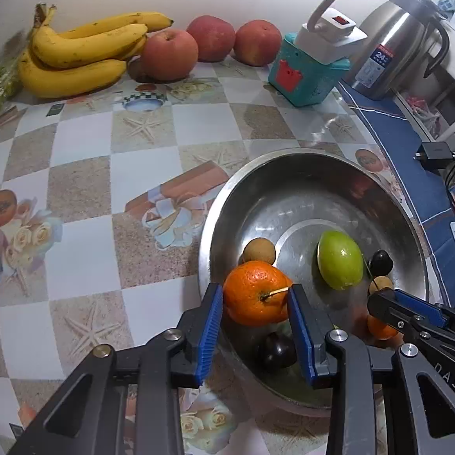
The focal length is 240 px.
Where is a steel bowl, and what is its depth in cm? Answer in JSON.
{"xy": [290, 195], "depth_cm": 22.7}
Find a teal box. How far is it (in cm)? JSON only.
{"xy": [299, 76], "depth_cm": 25.5}
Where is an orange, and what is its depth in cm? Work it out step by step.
Pixel: (247, 286)
Edge pixels: (252, 326), (261, 261)
Apparent size = sqrt((261 - 252)^2 + (326 - 261)^2) = 66 px
Real size ≈ 3.5 cm
Distance from the camera = focal length * real size / apparent size = 240 * 3.5 / 66 = 12.7 cm
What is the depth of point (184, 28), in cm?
26.7
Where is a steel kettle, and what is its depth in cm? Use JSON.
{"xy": [380, 71], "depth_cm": 34.2}
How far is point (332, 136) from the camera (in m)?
0.293
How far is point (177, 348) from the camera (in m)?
0.072
